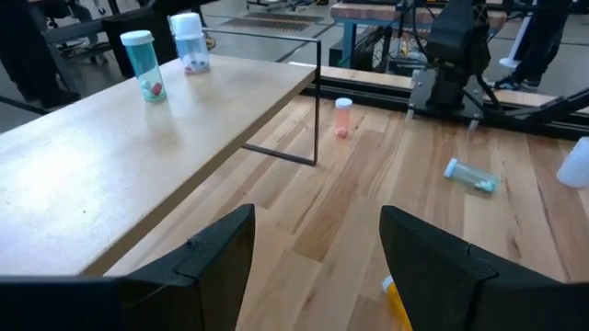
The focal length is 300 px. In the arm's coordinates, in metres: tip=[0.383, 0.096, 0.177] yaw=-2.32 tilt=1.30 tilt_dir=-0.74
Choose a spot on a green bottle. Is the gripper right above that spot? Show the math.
Green bottle: pixel (141, 55)
Spot straight below the gripper: below the picture
Offset right in the picture ≈ -0.156 m
Offset up in the picture ≈ 0.210 m
Picture right, in the arm's axes = (cos(yaw), sin(yaw)) = (cos(-2.32), sin(-2.32)) = (-0.681, -0.732)
Picture up, in the arm's axes = (-sin(yaw), cos(yaw)) = (0.732, -0.681)
Move = offset right × picture right + offset up × picture up = -0.156 × (-0.681, -0.732) + 0.210 × (0.732, -0.681) = (0.260, -0.029) m
New position = tip + move = (0.383, 0.096) + (0.260, -0.029) = (0.643, 0.067) m
Length of the move = √(0.260² + (-0.029)²) = 0.262 m
Lined up (within 0.02 m)? 0.262 ≥ 0.02, so no
